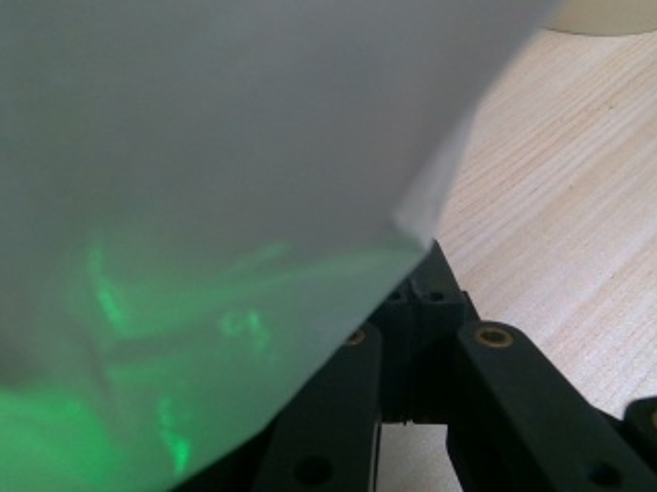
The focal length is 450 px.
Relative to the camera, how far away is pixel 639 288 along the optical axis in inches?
4.94

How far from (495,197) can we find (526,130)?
0.113 feet

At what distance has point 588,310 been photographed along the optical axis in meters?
0.122

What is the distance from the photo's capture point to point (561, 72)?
0.564 feet

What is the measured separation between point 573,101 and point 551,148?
0.093ft

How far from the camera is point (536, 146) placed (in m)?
0.153

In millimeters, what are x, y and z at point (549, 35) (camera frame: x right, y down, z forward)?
(94, -90, 183)

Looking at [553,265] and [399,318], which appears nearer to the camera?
[399,318]

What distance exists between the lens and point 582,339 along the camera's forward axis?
11.8 centimetres

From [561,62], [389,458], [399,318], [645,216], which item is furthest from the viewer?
[561,62]

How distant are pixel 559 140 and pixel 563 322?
0.071 meters

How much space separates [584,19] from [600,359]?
148mm

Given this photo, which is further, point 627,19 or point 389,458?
point 627,19

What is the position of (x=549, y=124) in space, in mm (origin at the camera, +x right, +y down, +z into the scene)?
(81, -45, 158)

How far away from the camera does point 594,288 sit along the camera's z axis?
0.126 metres

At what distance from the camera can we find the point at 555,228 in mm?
136

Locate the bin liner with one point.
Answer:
(177,206)

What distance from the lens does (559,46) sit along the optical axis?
0.590 feet
